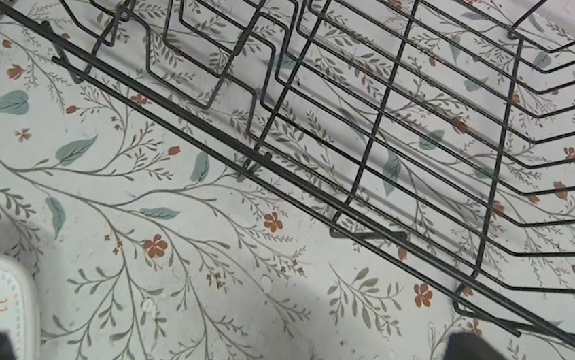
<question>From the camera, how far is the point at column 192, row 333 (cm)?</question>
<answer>31.8 cm.</answer>
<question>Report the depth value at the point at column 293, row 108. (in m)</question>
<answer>0.380 m.</answer>
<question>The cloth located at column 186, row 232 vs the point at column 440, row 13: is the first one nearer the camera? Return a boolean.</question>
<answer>True</answer>
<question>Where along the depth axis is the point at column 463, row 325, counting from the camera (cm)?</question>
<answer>37.4 cm.</answer>
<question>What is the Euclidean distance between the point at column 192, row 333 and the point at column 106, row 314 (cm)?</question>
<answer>5.7 cm.</answer>
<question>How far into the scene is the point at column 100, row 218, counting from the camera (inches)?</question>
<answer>12.5 in.</answer>
